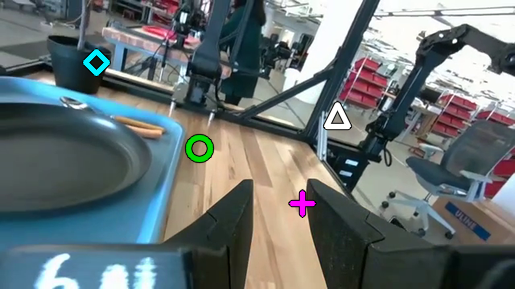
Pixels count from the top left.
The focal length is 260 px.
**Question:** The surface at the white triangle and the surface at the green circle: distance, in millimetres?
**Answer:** 4518 mm

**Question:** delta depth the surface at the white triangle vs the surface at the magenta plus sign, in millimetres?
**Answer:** 4258 mm

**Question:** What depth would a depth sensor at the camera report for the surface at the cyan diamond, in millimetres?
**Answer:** 561 mm

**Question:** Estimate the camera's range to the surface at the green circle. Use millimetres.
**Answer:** 549 mm

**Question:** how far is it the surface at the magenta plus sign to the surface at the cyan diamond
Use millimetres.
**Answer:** 530 mm

